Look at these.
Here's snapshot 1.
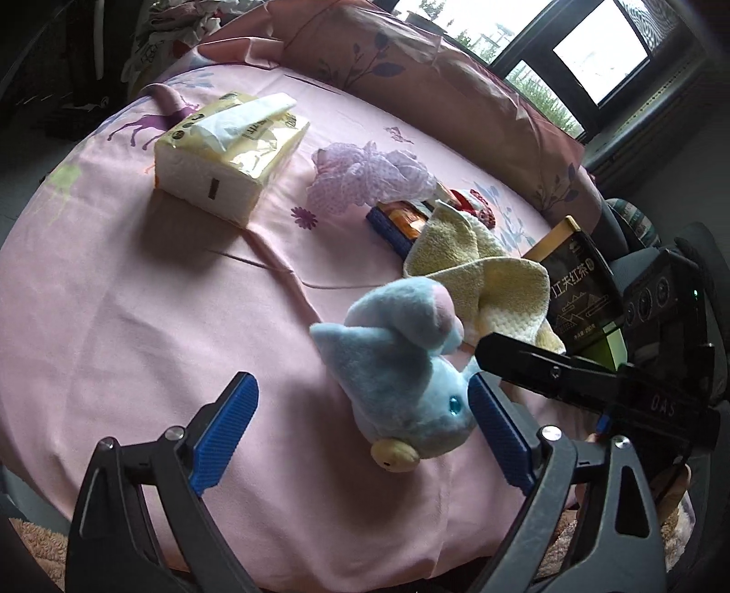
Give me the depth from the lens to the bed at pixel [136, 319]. 12.2 centimeters
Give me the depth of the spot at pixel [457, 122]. 49.4 centimeters
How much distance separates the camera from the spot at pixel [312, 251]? 21.3 centimeters
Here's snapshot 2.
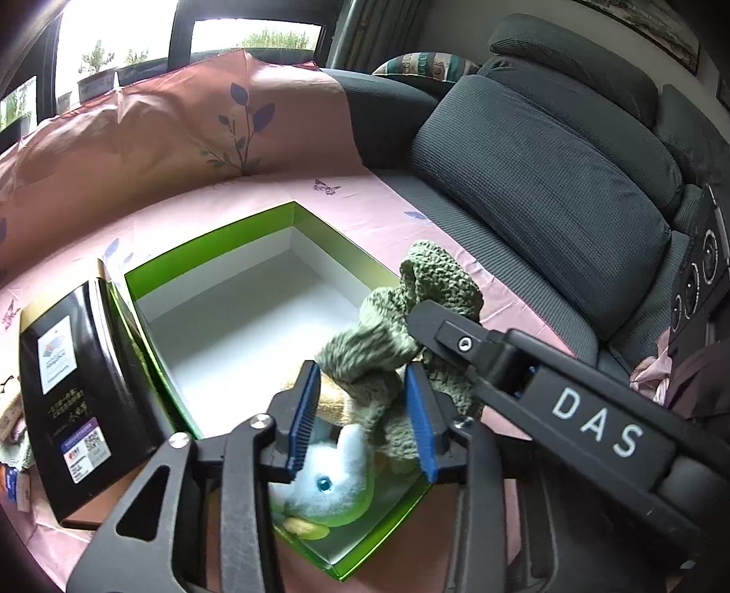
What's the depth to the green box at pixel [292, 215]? 29.9 centimeters
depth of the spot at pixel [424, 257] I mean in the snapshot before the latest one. 23.5 centimeters
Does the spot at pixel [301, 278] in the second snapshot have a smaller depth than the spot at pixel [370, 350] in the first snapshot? no
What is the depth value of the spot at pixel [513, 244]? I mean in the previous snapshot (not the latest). 41.2 centimeters
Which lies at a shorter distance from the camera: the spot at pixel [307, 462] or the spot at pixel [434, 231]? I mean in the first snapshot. the spot at pixel [307, 462]
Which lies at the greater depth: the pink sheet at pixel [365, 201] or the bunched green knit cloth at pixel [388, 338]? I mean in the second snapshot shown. the pink sheet
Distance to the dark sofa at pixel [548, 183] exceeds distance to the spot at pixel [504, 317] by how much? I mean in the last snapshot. 8.4 centimeters
